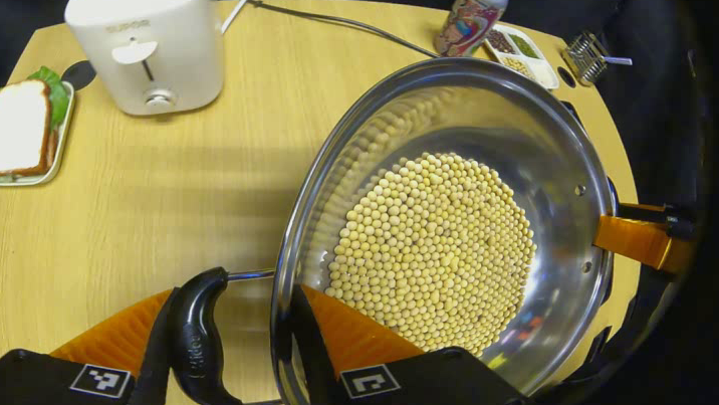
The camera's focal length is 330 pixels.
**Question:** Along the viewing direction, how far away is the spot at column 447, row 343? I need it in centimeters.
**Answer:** about 20.2 centimeters

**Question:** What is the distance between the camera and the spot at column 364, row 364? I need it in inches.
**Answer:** about 3.7 inches

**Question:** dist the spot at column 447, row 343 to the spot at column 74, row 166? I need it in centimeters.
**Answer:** about 32.2 centimeters

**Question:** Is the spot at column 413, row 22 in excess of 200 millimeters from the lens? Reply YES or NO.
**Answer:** YES

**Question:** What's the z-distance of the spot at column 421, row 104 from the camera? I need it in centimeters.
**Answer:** about 19.0 centimeters

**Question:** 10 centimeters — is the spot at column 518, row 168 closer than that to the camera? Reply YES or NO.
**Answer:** NO

